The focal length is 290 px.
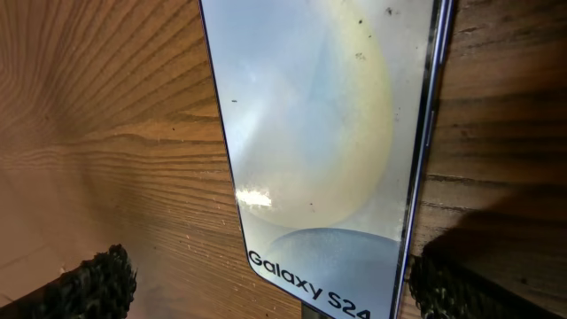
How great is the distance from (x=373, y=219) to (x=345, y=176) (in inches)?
0.66

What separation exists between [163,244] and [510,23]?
0.814 ft

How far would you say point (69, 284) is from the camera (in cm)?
6.6

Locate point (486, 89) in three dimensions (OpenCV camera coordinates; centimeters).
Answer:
(4.9, -1.6, 6.8)

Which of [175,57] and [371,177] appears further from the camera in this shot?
[175,57]

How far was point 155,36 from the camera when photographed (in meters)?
0.131

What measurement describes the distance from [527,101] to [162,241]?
243mm

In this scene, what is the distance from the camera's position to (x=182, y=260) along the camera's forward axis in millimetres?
226

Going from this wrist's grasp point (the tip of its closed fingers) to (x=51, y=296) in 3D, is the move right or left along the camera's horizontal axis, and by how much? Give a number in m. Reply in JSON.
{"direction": "left", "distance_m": 0.049}

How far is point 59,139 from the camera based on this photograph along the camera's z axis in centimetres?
28.5

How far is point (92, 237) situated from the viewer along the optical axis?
0.383 m

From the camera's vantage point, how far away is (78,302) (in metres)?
0.068

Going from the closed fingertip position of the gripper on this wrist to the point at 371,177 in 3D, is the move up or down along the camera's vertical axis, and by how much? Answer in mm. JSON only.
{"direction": "up", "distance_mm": 29}

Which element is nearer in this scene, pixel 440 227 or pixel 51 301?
pixel 51 301

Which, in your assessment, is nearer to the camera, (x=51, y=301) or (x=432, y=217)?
(x=51, y=301)

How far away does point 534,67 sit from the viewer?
6.1 cm

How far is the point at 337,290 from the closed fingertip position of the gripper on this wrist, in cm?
3.7

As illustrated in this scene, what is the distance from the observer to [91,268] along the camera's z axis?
7.4cm

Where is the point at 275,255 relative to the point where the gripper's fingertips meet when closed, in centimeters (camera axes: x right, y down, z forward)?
(-0.2, 1.0, 3.7)

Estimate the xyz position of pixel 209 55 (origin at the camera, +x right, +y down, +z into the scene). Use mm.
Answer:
(-26, -38, 106)

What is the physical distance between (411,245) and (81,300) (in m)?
0.098

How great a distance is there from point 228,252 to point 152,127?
8.8cm

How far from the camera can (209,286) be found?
8.53 inches

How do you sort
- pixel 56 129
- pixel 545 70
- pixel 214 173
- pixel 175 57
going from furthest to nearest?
1. pixel 56 129
2. pixel 214 173
3. pixel 175 57
4. pixel 545 70

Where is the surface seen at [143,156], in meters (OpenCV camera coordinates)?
(-0.091, -0.001, 0.189)

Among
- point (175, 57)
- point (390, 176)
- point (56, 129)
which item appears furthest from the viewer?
point (56, 129)

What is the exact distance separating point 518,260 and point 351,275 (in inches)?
2.04
